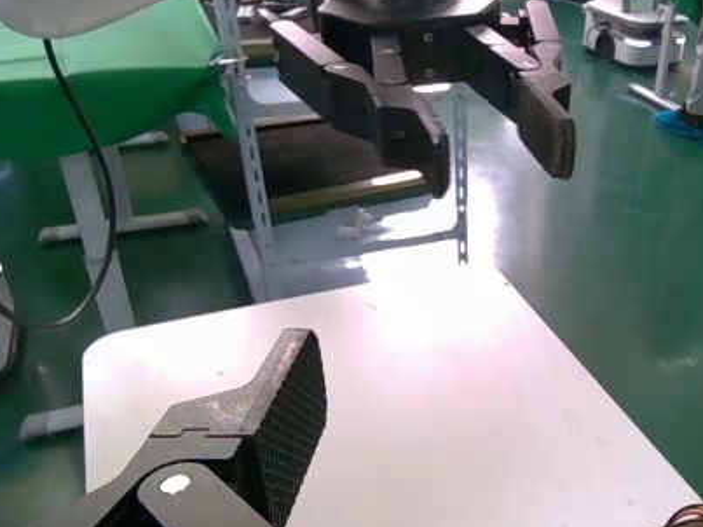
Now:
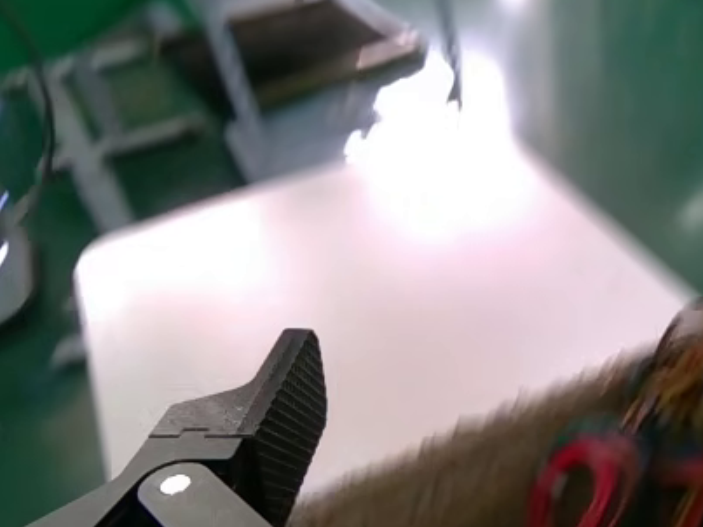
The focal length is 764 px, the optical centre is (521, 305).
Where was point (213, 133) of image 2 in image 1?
[218, 230]
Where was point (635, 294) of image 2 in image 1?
[621, 454]
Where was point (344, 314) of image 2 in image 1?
[342, 439]
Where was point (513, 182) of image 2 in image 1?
[515, 329]
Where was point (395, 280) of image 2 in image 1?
[394, 411]
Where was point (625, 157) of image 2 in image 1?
[611, 301]
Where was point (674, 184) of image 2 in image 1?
[655, 333]
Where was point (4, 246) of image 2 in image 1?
out of view
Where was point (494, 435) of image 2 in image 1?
out of view
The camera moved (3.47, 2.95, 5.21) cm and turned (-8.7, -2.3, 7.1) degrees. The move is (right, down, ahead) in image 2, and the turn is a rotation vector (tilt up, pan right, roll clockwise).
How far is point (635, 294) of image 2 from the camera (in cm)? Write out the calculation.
In image 1: (621, 454)
Lens distortion: small
Corrected for the turn = (621, 454) rotated by (8.7, 2.3, -7.1) degrees = (661, 322)
Shift in y = 322 - 294 = 28 px
Pixels from centre = 322 - 305 = 17 px
Depth = (focal length * move down - pixels from centre * move ahead) / shift = (764 * 2.95 - 17 * 5.21) / 28 = (2253.8 - 88.57) / 28 = 2165.23 / 28 = 77.3 cm
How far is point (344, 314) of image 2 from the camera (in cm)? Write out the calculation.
In image 1: (342, 439)
Lens distortion: small
Corrected for the turn = (342, 439) rotated by (8.7, 2.3, -7.1) degrees = (387, 340)
Shift in x = 387 - 344 = 43 px
Pixels from centre = 387 - 521 = -134 px
Depth = (focal length * move right - pixels from centre * move ahead) / shift = (764 * 3.47 - (-134) * 5.21) / 43 = (2651.08 - (-698.14)) / 43 = 3349.22 / 43 = 77.9 cm
